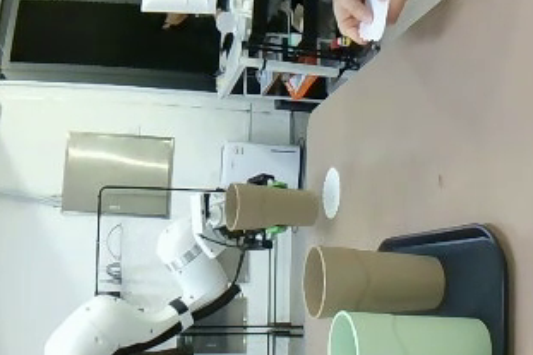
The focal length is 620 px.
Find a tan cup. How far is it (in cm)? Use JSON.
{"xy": [343, 278], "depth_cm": 68.2}
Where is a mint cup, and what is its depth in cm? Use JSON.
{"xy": [377, 352], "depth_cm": 58.0}
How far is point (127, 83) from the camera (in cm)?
453.8
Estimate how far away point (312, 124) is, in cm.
129.7
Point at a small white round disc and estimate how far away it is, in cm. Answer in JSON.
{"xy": [333, 189], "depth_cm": 115.4}
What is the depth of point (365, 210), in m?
1.001
